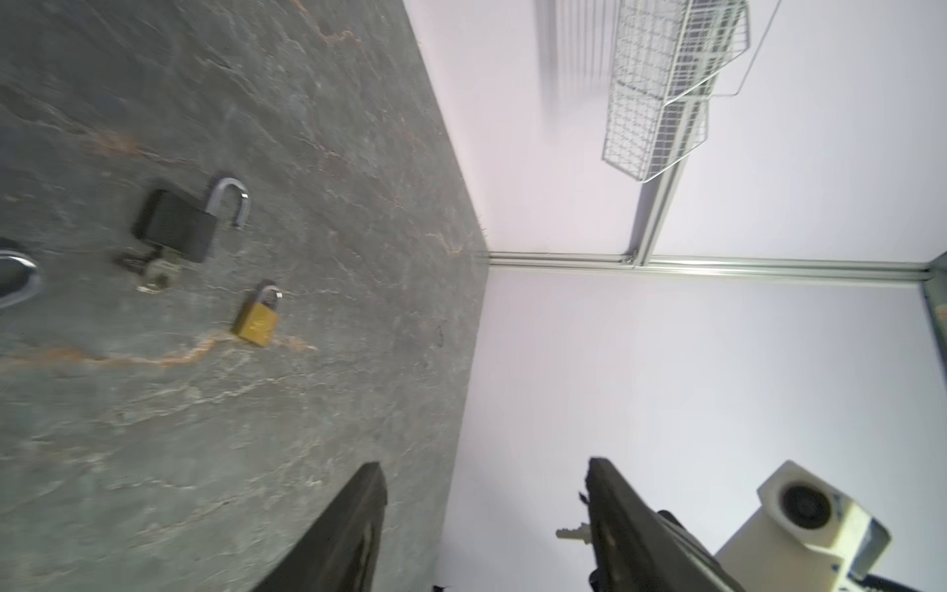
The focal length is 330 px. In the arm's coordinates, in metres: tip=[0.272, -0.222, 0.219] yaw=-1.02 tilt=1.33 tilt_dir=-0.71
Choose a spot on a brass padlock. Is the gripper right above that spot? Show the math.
Brass padlock: pixel (254, 327)
Spot straight below the gripper: (12, 400)
Offset right in the image: about 0.103 m
Offset up in the image: about 0.004 m
Image right, in the arm's axes = (cos(yaw), sin(yaw)) = (cos(-1.02), sin(-1.02)) = (0.523, -0.852)
Image up, in the arm's axes = (-sin(yaw), cos(yaw)) = (0.852, 0.523)
Move = offset right * image right + offset up * image up = 0.103 * (0.523, -0.852) + 0.004 * (0.852, 0.523) = (0.057, -0.086) m
Goal = tip + move = (0.272, -0.222) + (0.057, -0.086) = (0.329, -0.308) m
Distance to move = sqrt(0.057^2 + (-0.086)^2) = 0.103 m
Lined up (within 0.02 m)? 0.103 >= 0.02, so no
